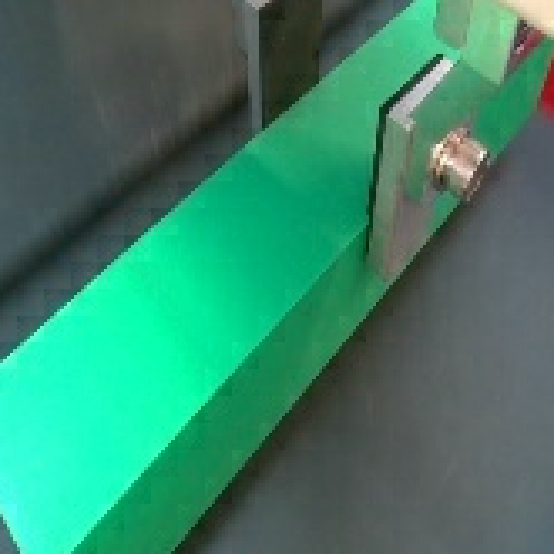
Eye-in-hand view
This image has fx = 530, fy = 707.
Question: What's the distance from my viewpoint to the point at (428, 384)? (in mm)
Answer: 174

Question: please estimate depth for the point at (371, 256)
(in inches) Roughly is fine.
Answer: 6

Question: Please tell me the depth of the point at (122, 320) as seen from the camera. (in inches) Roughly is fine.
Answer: 5

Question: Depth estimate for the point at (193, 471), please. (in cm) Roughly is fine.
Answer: 14

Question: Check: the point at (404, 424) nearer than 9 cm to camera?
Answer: No.

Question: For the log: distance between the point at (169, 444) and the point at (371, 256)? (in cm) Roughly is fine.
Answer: 7

